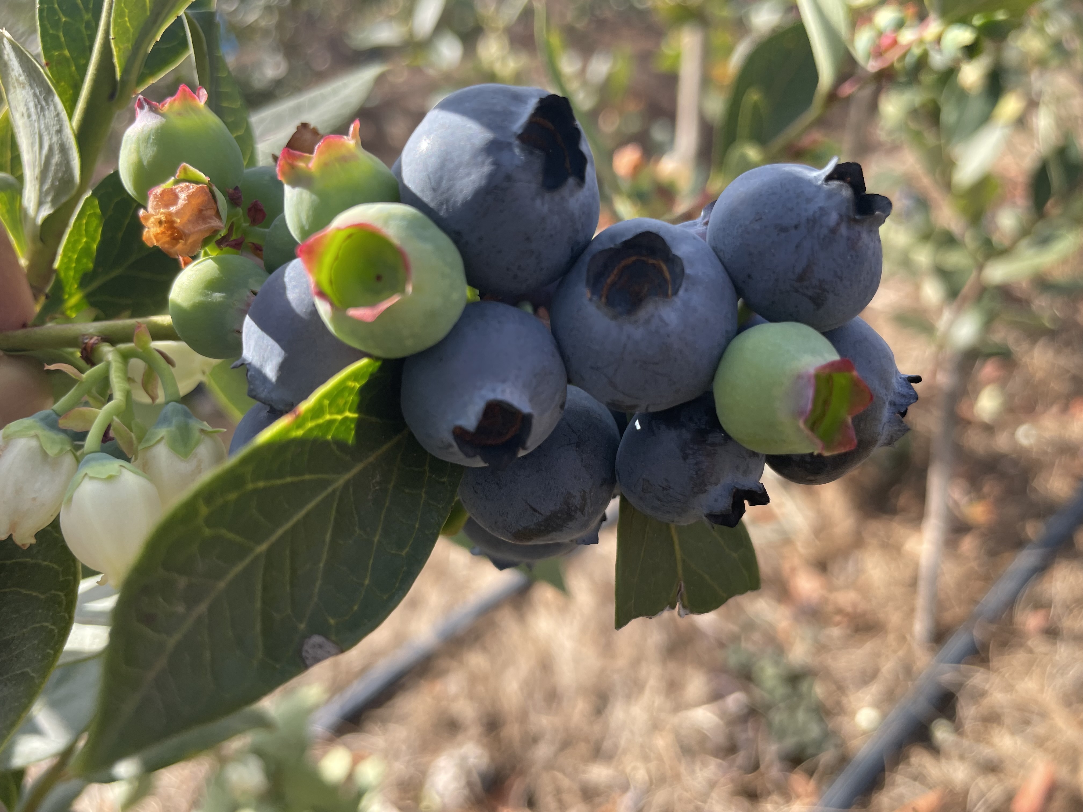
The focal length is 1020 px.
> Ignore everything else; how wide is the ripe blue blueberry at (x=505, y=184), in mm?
I'd estimate 17 mm.
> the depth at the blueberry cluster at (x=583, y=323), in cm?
Roughly 8.3 cm from the viewpoint.
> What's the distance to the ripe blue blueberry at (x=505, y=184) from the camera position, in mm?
The ripe blue blueberry at (x=505, y=184) sits about 82 mm away.
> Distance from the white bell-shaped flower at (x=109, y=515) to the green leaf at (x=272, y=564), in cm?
I get 1.9 cm.
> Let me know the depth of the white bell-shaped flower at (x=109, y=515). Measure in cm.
I'd estimate 9.2 cm.
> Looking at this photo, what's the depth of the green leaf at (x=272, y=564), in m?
Roughly 0.083 m.
